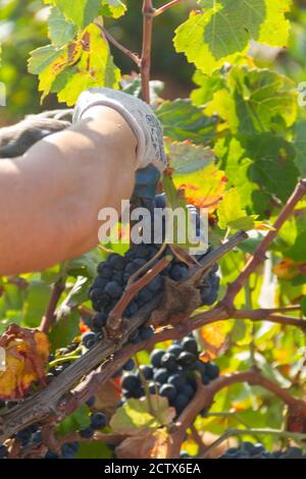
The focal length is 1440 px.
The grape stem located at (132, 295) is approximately 0.01 m in width.
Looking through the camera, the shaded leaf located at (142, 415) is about 1.49 m away.
